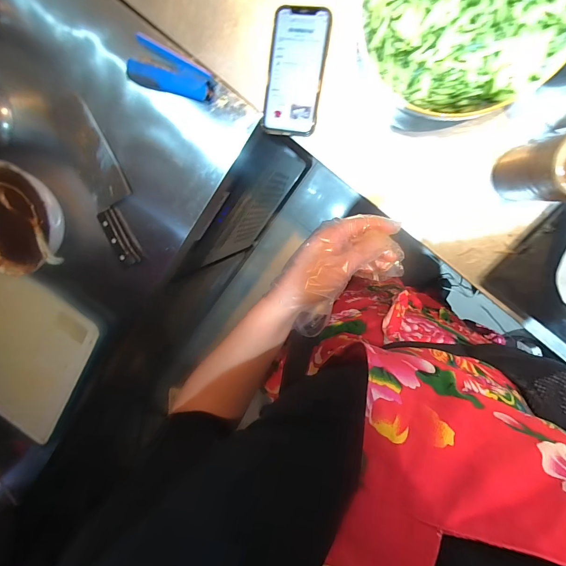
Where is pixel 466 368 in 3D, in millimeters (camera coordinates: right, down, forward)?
(187, 87, 330)

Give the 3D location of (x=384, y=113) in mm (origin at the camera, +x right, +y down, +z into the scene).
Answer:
(149, -249, 475)

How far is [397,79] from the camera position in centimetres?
37.5

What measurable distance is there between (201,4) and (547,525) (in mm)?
627

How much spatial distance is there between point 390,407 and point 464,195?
39.4 cm

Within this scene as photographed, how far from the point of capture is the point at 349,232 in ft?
1.119

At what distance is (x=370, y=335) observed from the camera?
409mm

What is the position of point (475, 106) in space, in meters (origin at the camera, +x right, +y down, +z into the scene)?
(0.223, -0.204, 0.372)

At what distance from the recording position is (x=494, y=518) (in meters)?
0.160

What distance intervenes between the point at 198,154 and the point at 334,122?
8.13 inches

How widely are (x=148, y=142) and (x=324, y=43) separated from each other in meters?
0.293

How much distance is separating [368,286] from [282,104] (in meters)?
0.358

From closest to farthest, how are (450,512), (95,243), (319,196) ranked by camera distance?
(450,512) → (95,243) → (319,196)

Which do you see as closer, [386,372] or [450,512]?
[450,512]

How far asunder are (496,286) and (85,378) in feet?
2.404

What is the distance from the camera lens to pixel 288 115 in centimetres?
44.9

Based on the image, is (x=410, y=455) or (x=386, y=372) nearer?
(x=410, y=455)

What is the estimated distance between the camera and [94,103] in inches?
20.10

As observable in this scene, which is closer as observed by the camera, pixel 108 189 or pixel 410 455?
pixel 410 455

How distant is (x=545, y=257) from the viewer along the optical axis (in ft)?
1.360

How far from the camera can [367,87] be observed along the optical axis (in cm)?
45.9

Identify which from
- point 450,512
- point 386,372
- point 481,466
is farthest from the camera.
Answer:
point 386,372

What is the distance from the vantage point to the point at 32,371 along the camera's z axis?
0.880m
